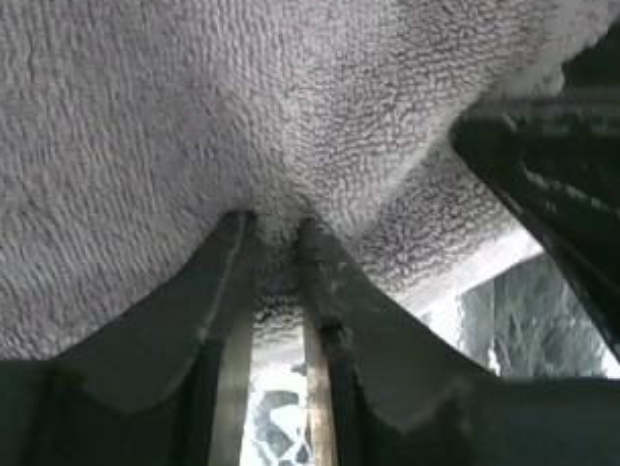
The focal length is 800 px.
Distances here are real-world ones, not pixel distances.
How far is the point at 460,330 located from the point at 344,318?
0.344 feet

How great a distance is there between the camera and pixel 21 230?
0.405 feet

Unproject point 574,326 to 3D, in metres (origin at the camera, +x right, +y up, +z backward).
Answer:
(0.068, -0.024, -0.211)

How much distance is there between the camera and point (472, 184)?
0.160 m

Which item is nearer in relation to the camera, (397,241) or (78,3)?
(78,3)

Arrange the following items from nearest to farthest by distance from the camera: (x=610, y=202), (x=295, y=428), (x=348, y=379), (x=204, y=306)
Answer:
(x=348, y=379), (x=204, y=306), (x=610, y=202), (x=295, y=428)

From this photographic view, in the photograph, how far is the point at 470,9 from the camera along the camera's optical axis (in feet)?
0.463

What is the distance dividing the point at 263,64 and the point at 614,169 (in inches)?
2.23

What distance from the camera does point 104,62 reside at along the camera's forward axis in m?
0.117

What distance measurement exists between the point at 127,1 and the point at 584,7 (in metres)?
0.090

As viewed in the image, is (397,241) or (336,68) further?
(397,241)

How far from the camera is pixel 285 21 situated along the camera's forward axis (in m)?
0.126

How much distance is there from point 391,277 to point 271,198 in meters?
0.033

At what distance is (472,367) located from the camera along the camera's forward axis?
0.086 meters

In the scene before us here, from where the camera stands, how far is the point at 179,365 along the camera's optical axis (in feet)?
0.263

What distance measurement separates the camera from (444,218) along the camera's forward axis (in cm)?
16.1

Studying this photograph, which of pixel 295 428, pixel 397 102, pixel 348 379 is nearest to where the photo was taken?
pixel 348 379

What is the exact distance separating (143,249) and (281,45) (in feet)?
0.136

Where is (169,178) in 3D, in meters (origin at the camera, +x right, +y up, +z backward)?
(-0.023, 0.009, -0.131)

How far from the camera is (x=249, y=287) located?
12.8 cm

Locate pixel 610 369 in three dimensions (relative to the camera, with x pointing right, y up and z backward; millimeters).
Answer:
(83, -37, -226)
